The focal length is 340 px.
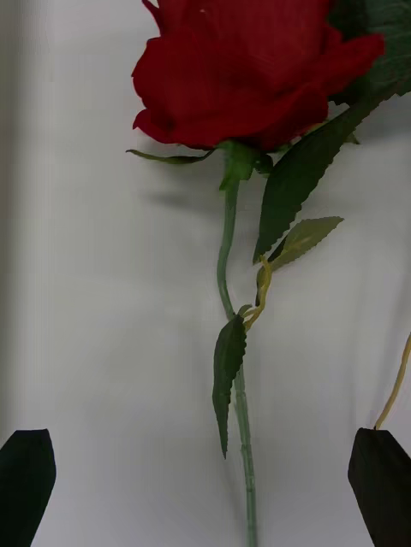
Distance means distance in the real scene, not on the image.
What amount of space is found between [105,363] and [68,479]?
0.252ft

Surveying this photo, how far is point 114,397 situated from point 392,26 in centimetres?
21.5

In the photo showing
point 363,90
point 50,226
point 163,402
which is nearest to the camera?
point 363,90

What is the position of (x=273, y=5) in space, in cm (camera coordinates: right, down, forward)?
(2.1, -8.3, 10.2)

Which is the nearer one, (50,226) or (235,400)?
(50,226)

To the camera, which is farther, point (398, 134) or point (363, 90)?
point (398, 134)

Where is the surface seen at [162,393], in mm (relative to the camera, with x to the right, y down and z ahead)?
(-23, 68, 190)

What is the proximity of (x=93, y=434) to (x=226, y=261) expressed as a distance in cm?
12.5

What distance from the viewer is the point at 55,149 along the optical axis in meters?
0.161

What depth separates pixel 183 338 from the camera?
18.5 cm

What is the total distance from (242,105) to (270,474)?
0.679 feet

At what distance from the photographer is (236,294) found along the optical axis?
183 millimetres

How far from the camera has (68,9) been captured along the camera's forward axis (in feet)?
0.495

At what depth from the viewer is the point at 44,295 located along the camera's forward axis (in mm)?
174

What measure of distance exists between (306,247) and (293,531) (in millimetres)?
188

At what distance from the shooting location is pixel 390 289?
190mm

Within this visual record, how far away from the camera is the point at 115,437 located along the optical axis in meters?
0.192

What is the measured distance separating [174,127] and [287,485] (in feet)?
0.710

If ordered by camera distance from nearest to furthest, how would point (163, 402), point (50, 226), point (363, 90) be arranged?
point (363, 90)
point (50, 226)
point (163, 402)

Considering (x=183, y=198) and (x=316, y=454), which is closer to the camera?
(x=183, y=198)

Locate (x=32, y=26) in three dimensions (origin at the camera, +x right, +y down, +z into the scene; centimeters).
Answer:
(-7.8, -11.3, 15.1)

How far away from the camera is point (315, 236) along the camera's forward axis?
0.550ft

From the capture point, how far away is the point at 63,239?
0.169 meters
